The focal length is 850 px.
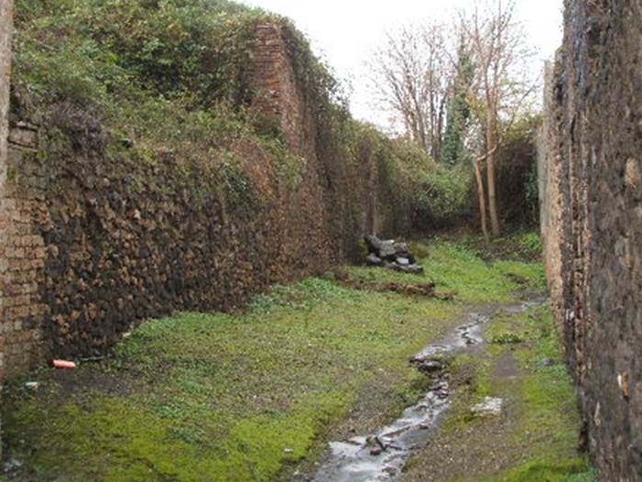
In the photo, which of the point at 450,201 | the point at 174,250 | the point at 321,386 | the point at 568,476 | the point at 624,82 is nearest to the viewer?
the point at 624,82

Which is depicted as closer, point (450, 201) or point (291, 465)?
point (291, 465)

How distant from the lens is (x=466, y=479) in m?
5.84

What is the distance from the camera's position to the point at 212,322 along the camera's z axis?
11.1 metres

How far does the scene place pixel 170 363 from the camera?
28.5 feet

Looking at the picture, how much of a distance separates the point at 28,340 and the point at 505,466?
4419 millimetres

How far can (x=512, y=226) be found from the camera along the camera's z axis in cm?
2877

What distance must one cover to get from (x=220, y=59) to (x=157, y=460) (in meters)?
12.0

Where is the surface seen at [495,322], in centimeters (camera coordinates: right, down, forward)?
(283, 131, 1392)

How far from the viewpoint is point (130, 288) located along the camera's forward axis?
9.90 m

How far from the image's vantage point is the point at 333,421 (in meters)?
7.82

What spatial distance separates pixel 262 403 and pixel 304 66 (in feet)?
38.6

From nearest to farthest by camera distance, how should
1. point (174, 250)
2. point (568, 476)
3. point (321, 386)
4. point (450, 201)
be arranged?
point (568, 476)
point (321, 386)
point (174, 250)
point (450, 201)

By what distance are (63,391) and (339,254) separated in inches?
534

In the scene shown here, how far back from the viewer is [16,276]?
7679mm

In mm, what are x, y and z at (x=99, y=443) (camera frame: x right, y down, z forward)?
(-1589, 1445, 6128)

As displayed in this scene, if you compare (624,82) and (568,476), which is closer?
(624,82)

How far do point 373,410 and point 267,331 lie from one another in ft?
10.2

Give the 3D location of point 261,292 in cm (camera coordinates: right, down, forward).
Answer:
(-102, 88, 1451)

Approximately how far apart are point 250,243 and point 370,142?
11.1m

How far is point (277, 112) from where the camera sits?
16.8m

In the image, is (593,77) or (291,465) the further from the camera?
(291,465)

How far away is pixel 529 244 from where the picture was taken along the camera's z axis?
26169mm
